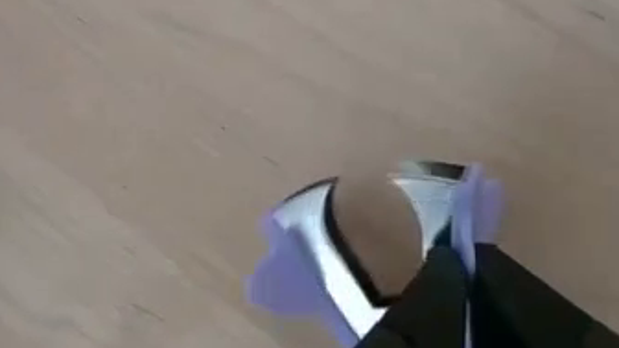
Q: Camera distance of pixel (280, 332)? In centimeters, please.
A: 14.4 cm
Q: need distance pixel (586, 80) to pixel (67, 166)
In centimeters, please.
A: 12.9 cm
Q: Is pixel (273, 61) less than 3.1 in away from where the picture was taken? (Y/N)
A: N
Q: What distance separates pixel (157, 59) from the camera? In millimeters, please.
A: 150 mm
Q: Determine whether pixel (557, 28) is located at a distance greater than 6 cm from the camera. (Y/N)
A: Y
